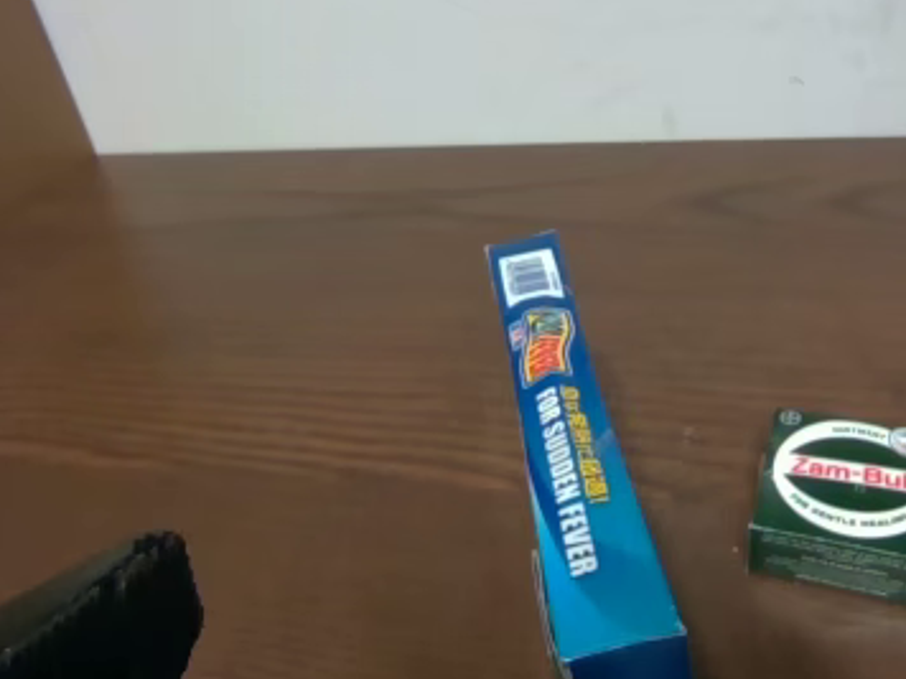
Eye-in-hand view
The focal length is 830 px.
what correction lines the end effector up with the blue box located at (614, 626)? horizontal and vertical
Right 1.0 cm, down 5.8 cm
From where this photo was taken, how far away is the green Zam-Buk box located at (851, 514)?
About 27.2 cm
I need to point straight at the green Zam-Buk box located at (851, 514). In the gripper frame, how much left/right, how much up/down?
Right 9.4 cm, down 11.8 cm
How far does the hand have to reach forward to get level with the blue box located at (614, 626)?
About 4.2 cm
